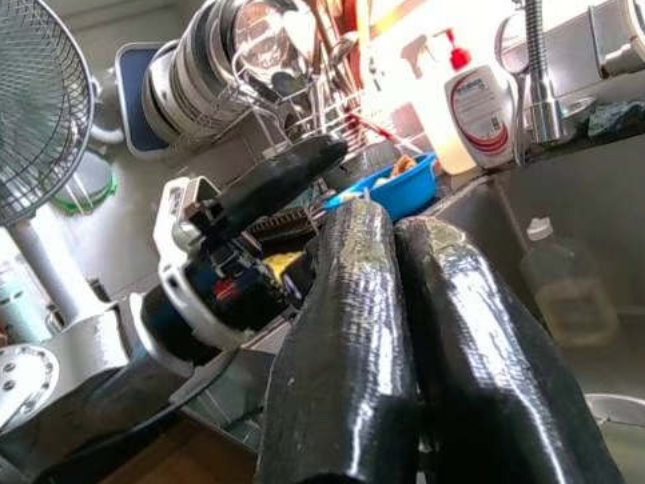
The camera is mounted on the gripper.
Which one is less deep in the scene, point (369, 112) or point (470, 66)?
point (470, 66)
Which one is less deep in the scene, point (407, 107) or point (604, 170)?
point (604, 170)
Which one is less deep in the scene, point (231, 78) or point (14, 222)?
point (14, 222)
